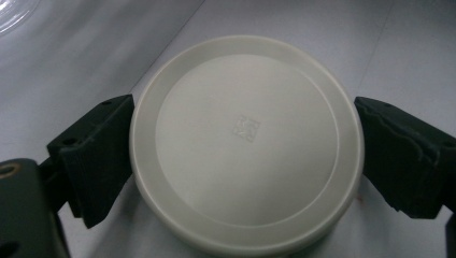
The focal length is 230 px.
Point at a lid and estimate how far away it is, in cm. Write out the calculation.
Location: (245, 137)
Edge pixels: (130, 145), (362, 145)
Span in the image = 362 - 130 = 232 px
True span: about 7.5 cm
Distance = focal length * true span / span in the image = 230 * 7.5 / 232 = 7.4 cm
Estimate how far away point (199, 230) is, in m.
0.07
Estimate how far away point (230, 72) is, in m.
0.09
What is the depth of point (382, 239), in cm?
8.8
